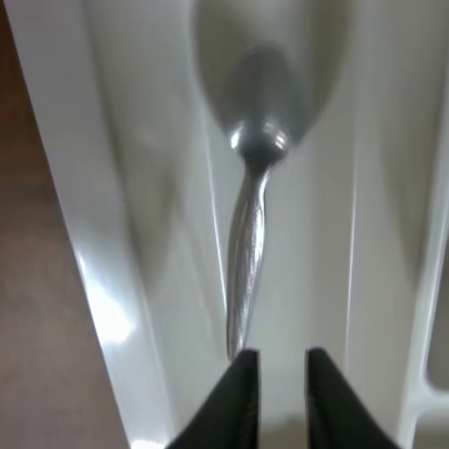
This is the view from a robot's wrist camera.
(1) Depth of the shiny metal spoon from the viewer?
A: 13.5 centimetres
B: 21.5 centimetres
Solution: A
(2) How far is the shiny metal spoon laterally from where the fingertips are?
Solution: Left by 0.7 centimetres
(3) In the gripper frame, how far must I translate up or down so I'm aligned with the shiny metal spoon?
A: down by 4.9 centimetres
B: up by 4.9 centimetres
Solution: B
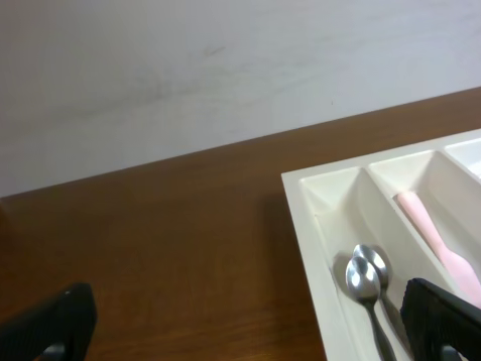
(4) Depth of the spoon at (363, 282) from the viewer?
A: 27.1 centimetres
B: 13.0 centimetres
C: 39.2 centimetres
D: 18.8 centimetres
Solution: A
(5) How far is the spoon at (363, 282) laterally from where the fingertips are?
A: right by 9.4 centimetres
B: left by 9.4 centimetres
Solution: A
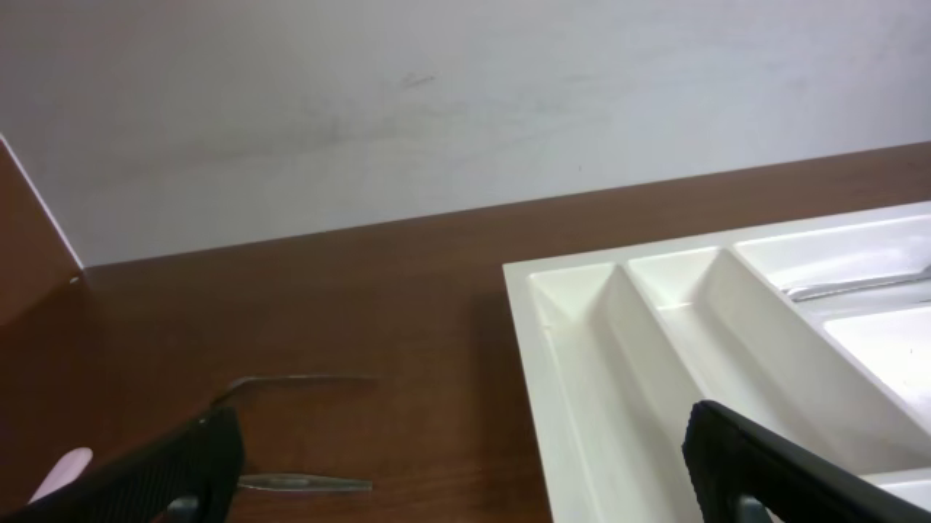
(6) Depth of the tray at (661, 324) from the viewer?
A: 14.4 centimetres
B: 10.0 centimetres
C: 20.8 centimetres
D: 30.1 centimetres
Solution: D
(7) How far is the tray laterally from where the fingertips are?
A: left by 12.4 centimetres
B: right by 12.4 centimetres
Solution: B
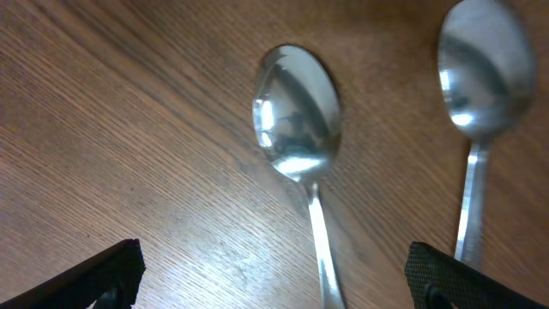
(8) Depth of the shiny metal spoon at (486, 63) from the viewer?
A: 8.8 centimetres
B: 5.6 centimetres
C: 13.8 centimetres
Solution: C
(9) How far is the shiny metal spoon at (486, 63) laterally from where the fingertips are?
A: left by 10.7 centimetres
B: right by 10.7 centimetres
Solution: B
